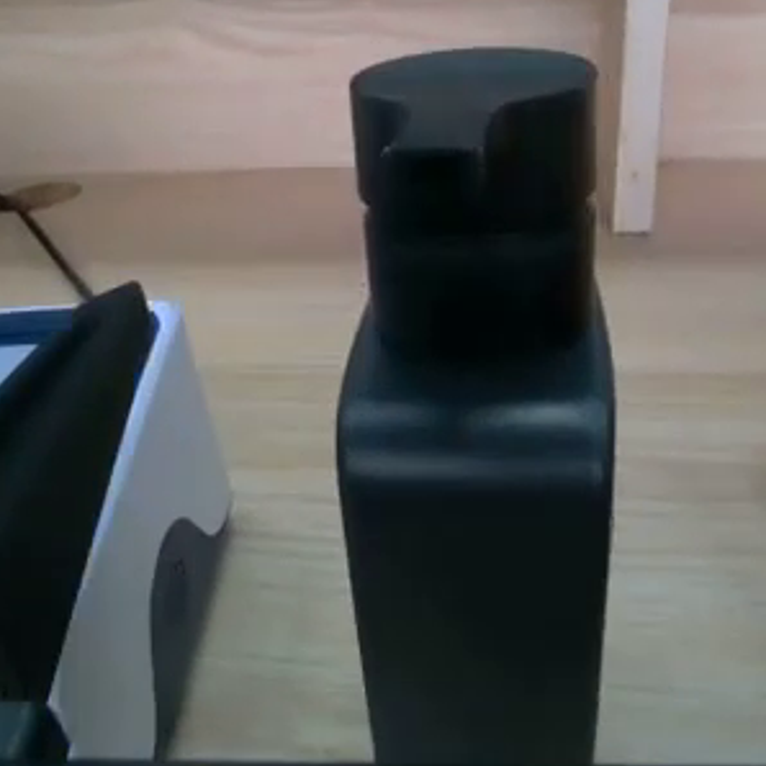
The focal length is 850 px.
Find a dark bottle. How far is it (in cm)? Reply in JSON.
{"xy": [474, 520], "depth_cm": 9.2}
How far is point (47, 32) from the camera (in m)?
0.47
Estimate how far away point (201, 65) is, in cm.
46.9
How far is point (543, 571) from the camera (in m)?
0.10
